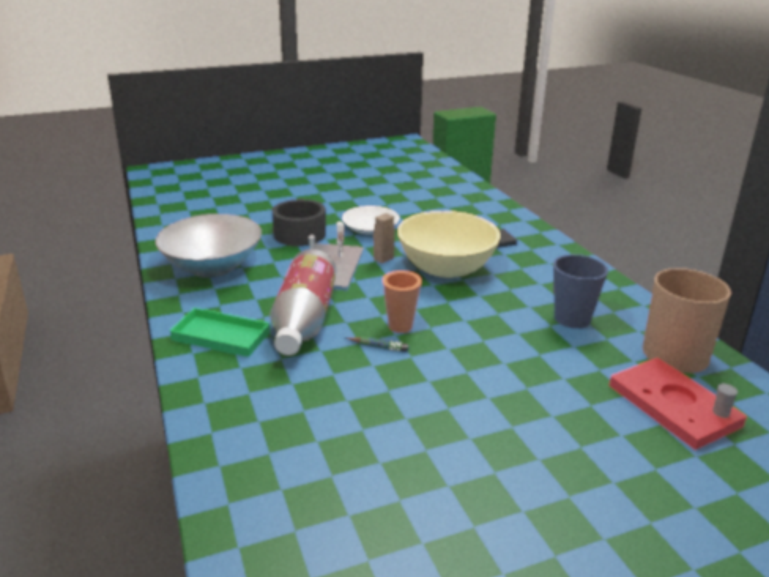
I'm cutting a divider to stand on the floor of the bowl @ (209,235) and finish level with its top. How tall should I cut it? About 52 millimeters.
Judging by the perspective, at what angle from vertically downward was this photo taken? About 60°.
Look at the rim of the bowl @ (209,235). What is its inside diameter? About 154 millimeters.
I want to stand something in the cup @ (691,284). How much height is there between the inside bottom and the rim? About 93 millimeters.
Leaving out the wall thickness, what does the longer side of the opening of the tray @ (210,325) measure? About 112 millimeters.
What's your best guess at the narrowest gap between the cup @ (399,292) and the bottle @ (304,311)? About 76 millimeters.
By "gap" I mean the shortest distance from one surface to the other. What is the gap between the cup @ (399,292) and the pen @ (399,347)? About 32 millimeters.
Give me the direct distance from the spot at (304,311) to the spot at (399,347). About 128 millimeters.
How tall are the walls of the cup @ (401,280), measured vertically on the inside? About 69 millimeters.
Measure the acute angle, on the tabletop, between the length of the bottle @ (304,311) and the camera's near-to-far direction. About 4°.
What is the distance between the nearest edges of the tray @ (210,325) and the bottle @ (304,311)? About 10 millimeters.
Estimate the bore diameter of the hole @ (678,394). About 38 millimeters.
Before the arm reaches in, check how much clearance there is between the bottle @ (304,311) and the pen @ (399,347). About 32 millimeters.
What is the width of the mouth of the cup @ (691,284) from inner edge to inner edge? About 79 millimeters.
